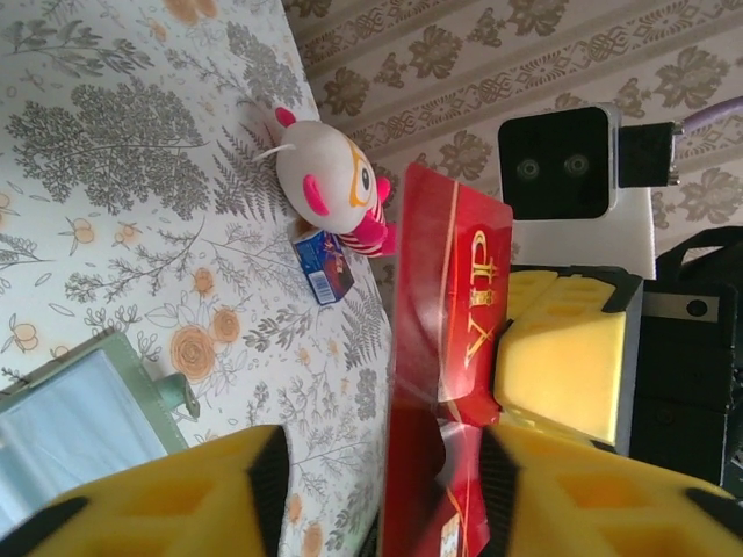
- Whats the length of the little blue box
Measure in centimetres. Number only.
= 7.5
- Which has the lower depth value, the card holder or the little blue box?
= card holder
